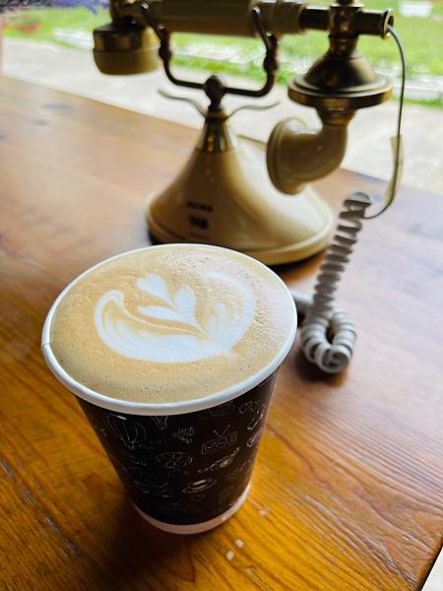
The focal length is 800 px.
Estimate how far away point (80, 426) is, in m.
0.413
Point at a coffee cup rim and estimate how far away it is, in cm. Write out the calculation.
Location: (159, 406)
Endpoints: (47, 362), (287, 353)
Apparent size = √((287 - 47)² + (362 - 353)²) = 240 px
Real size ≈ 9.1 cm
Distance from the camera = focal length · real size / apparent size = 800 · 9.1 / 240 = 30.3 cm
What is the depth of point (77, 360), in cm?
31.6
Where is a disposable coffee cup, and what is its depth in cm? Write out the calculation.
Location: (188, 429)
Endpoints: (155, 246), (198, 532)
Apparent size = √((198 - 155)² + (532 - 246)²) = 289 px
Real size ≈ 11.8 cm
Distance from the camera = focal length · real size / apparent size = 800 · 11.8 / 289 = 32.7 cm
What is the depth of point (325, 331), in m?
0.458
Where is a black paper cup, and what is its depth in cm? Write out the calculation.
Location: (180, 444)
Endpoints: (46, 361), (253, 464)
Apparent size = √((253 - 46)² + (464 - 361)²) = 231 px
Real size ≈ 9.4 cm
Distance from the camera = focal length · real size / apparent size = 800 · 9.4 / 231 = 32.6 cm
